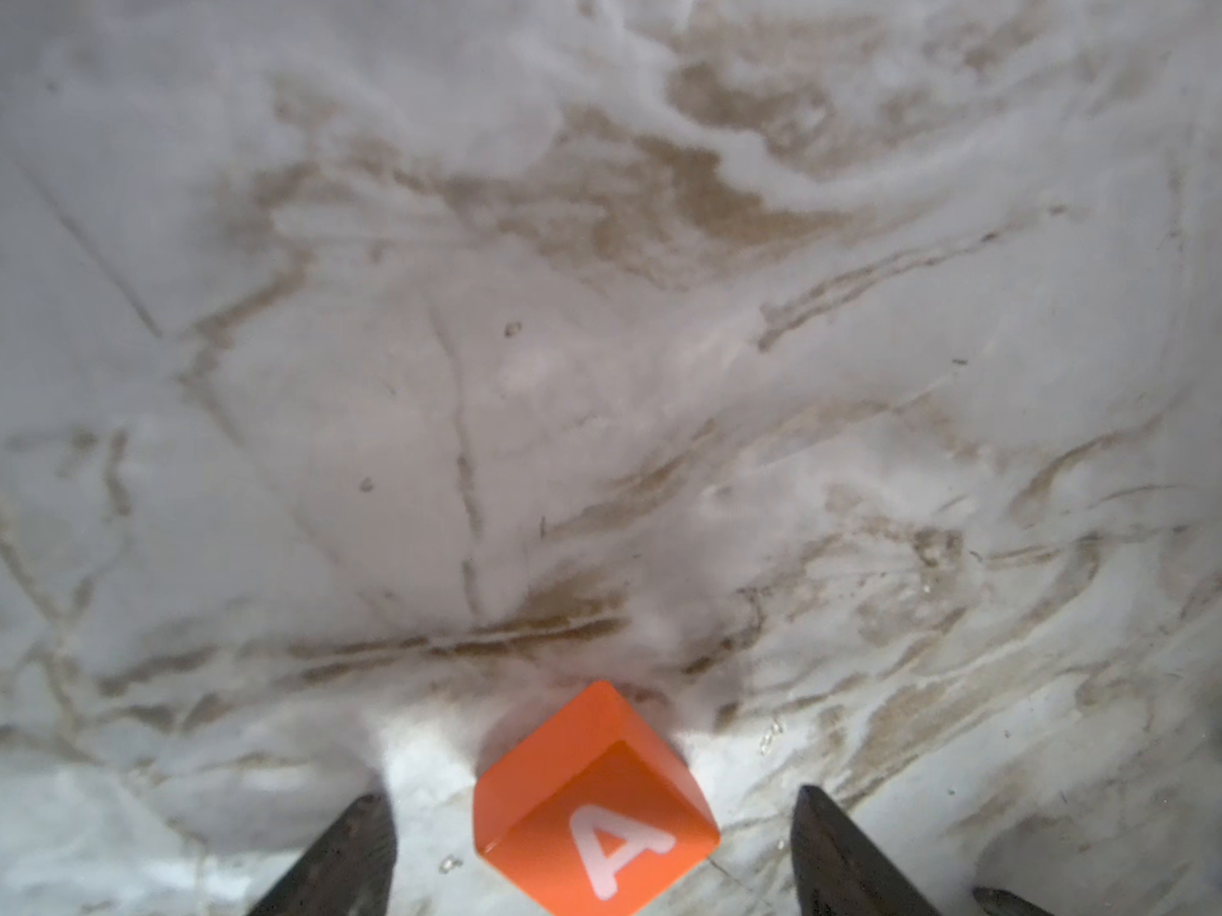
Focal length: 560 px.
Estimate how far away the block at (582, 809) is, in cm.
8.7
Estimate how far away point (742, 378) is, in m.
0.085
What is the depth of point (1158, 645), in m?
0.121
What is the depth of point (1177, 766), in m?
0.135
